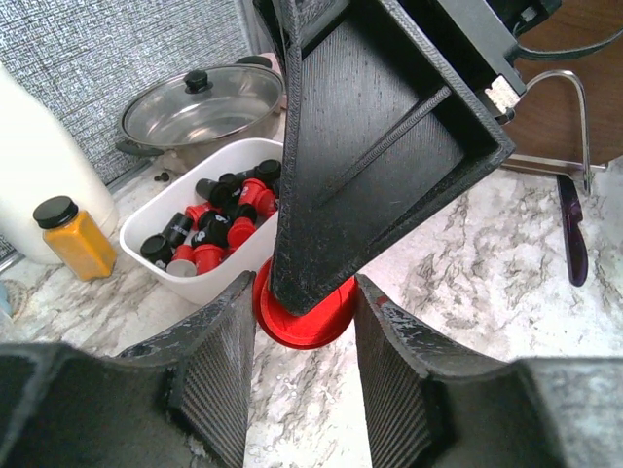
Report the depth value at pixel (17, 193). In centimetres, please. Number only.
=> 42.7
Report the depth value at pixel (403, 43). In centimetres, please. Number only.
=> 9.8
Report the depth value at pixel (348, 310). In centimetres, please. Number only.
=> 13.8
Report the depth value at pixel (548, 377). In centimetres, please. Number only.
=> 3.3
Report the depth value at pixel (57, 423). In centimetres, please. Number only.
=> 3.7
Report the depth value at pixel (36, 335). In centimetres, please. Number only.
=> 42.9
